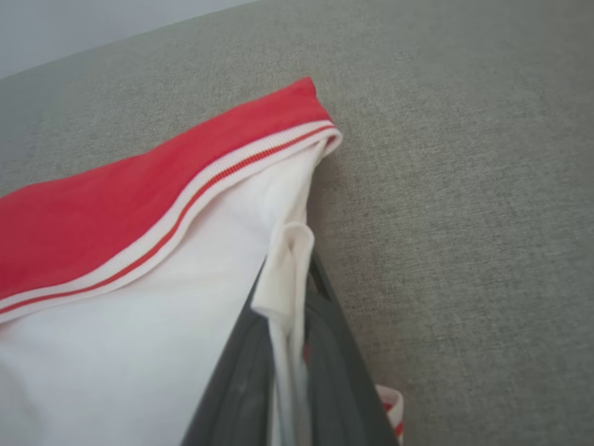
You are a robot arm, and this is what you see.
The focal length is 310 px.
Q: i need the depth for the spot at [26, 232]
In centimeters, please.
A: 14.1 centimeters
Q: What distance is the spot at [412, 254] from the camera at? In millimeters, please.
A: 112 millimeters
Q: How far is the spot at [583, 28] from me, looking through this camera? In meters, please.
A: 0.168 meters
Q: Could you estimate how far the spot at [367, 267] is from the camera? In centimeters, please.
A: 11.3 centimeters
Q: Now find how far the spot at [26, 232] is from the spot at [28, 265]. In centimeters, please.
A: 2.0 centimeters
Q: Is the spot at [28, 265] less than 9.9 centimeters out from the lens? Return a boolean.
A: false
